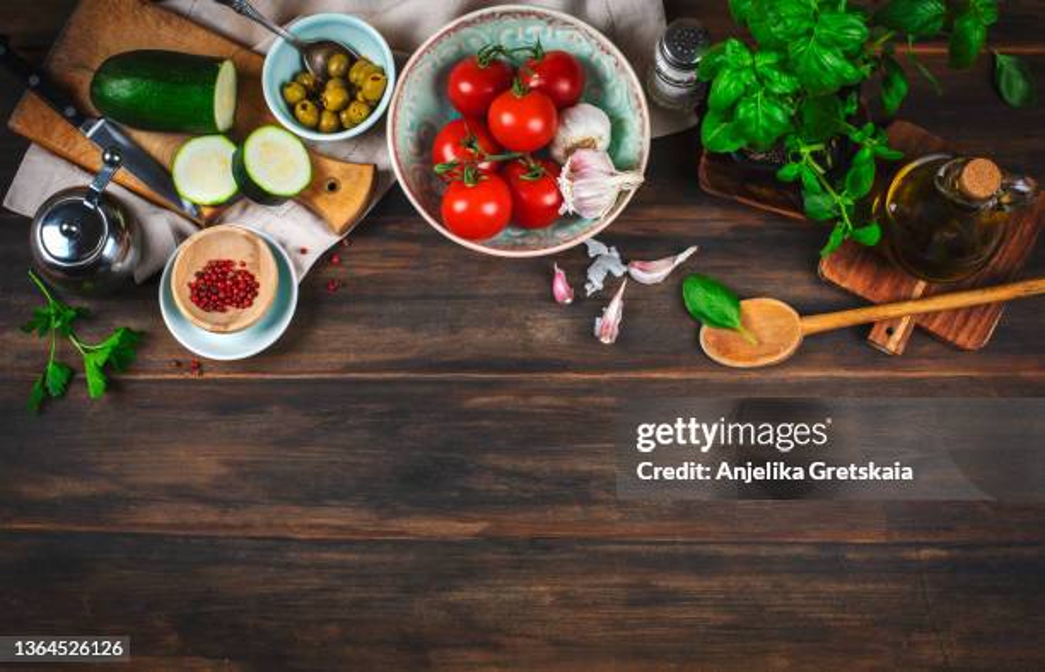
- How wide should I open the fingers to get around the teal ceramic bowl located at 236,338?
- The teal ceramic bowl located at 236,338: about 0.113 meters.
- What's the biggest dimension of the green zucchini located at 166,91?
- 0.122 meters.
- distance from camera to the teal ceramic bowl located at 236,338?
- It's roughly 1.066 meters from the lens.
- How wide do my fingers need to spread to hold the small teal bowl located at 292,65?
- 0.114 meters
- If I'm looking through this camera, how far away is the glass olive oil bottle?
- About 0.972 meters from the camera.
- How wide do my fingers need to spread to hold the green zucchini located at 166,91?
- It's about 0.067 meters across.
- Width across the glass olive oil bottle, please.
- It's about 0.100 meters across.
